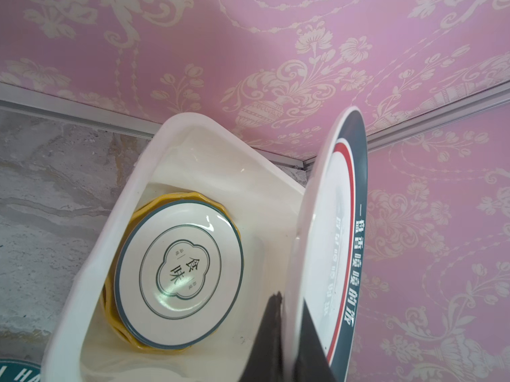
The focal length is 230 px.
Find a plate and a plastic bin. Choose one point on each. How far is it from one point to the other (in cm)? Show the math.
Plate: at (179, 268), depth: about 31.7 cm
Plastic bin: at (193, 158), depth: about 26.3 cm
Gap across the image: about 14.7 cm
Depth gap = 31.7 - 26.3 = 5.4 cm
Distance = sqrt(gap across the image^2 + depth gap^2) = sqrt(14.7^2 + 5.4^2) = 15.7 cm
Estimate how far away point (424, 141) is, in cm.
55.1
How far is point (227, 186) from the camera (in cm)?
31.9
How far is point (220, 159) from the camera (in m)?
0.28
